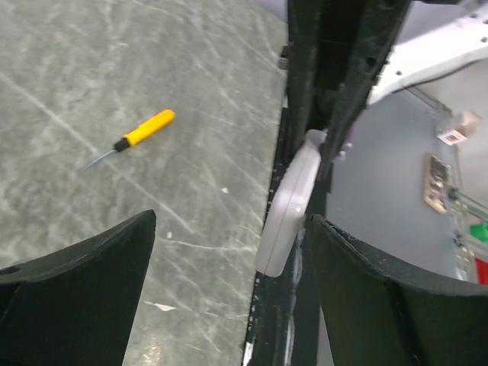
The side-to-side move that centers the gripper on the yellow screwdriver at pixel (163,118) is 0.109m to the left.
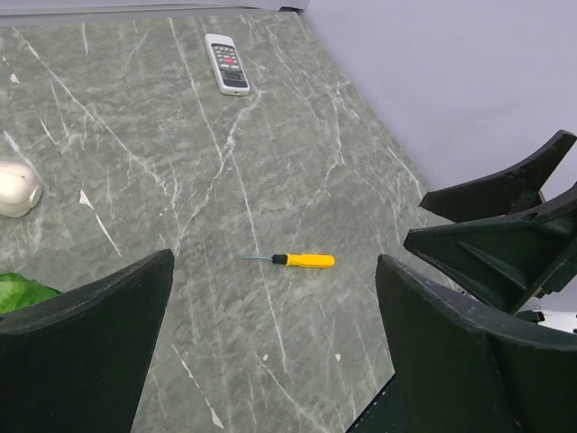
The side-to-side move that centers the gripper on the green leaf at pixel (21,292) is 0.170m to the left.
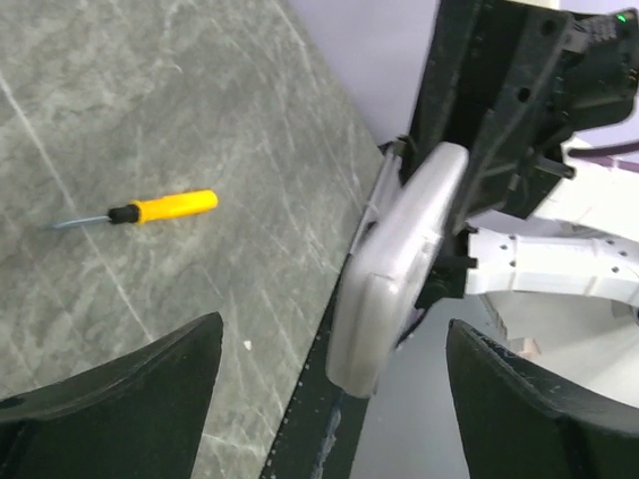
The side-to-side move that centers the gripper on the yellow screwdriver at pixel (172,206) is 0.139m to the left.
